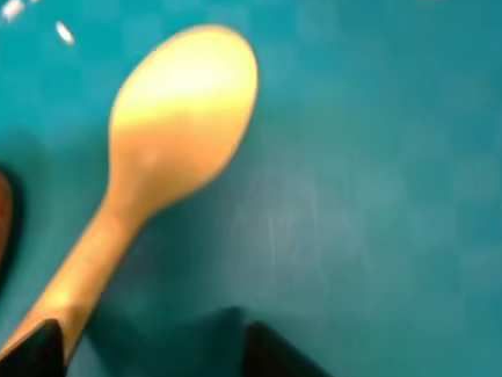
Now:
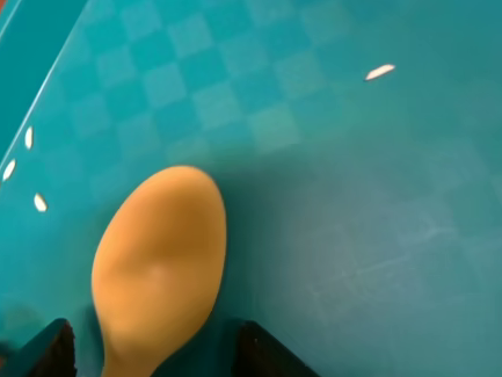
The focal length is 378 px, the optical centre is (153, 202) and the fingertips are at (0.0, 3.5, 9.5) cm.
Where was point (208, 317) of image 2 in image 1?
[213, 177]
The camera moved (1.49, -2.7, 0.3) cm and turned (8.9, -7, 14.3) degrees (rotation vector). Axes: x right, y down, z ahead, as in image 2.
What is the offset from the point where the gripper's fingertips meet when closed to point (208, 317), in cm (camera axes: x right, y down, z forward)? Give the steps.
In image 1: (213, 177)
Lens distortion: small
Without the rotation = (213, 177) rotated by (-8.9, 7, -14.3) degrees = (260, 215)
Disparity in y = 215 - 317 = -102 px
Pixels from centre = 215 - 202 = 13 px
Depth = (focal length × move down - pixels from centre × move ahead) / disparity = (378 × (-2.7) - 13 × 0.3) / (-102) = (-1020.6 - 3.9) / (-102) = -1024.5 / (-102) = 10.0 cm
Right of the camera = (x - centre x) × depth / focal length = (208 - 153) × 10.0 / 378 = 1.5 cm
Down from the camera = (y - centre y) × depth / focal length = (317 - 202) × 10.0 / 378 = 3.0 cm
Offset = (right, down, depth) - fingertips = (1.5, 3.0, 10.0) - (0.0, 3.5, 9.5) = (1.5, -0.5, 0.5) cm
Between the fingers? maybe
